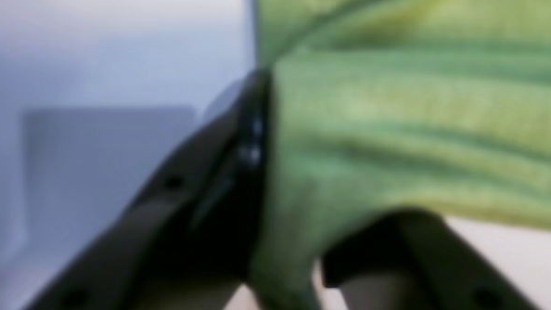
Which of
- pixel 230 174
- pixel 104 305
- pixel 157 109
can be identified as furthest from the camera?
pixel 157 109

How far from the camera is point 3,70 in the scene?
128 millimetres

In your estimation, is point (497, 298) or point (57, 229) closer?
point (497, 298)

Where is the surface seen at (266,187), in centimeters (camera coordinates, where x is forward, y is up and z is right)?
(9.8, -0.6, -0.2)

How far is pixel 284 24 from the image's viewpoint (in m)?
0.114

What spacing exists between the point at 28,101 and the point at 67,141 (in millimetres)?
14

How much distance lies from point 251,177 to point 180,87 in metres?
0.041

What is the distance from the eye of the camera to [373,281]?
8.7cm

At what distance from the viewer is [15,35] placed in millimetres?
126

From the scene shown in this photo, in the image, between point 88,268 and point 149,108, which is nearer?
point 88,268

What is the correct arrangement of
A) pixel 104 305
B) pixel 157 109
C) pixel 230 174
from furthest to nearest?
pixel 157 109 → pixel 230 174 → pixel 104 305

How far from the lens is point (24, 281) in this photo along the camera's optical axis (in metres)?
0.145

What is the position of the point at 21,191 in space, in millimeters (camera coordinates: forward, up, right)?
(137, -10, -68)

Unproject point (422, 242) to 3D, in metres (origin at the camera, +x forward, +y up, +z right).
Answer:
(0.075, -0.013, 0.022)

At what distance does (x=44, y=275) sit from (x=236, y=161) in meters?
0.084

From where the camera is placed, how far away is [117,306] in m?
0.063

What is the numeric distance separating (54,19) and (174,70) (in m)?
0.032

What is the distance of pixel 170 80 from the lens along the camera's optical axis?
12.4 centimetres

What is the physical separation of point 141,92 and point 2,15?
39mm

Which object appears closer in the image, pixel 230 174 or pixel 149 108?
pixel 230 174

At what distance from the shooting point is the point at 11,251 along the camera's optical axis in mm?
143

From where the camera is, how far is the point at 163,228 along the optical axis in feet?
0.252

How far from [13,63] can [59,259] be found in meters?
0.054
